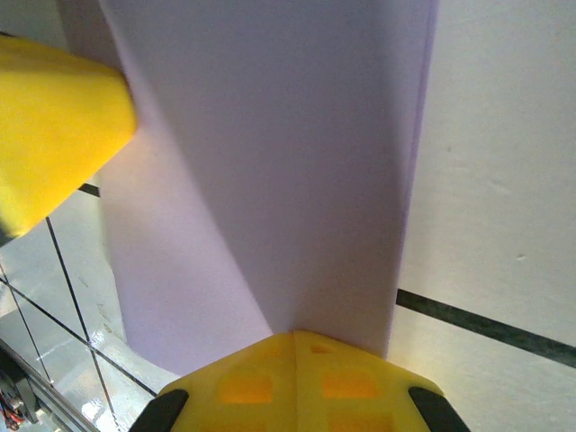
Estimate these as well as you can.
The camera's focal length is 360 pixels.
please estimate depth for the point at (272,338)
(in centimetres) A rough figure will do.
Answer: Looks like 8 cm.
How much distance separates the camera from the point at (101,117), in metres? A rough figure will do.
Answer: 0.08 m from the camera.
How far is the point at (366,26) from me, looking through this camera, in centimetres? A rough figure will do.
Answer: Roughly 5 cm from the viewpoint.
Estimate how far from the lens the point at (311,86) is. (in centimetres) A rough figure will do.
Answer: Close to 6 cm.
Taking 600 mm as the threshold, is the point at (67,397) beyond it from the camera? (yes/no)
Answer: no
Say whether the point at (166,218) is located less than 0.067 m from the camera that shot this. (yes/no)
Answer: no
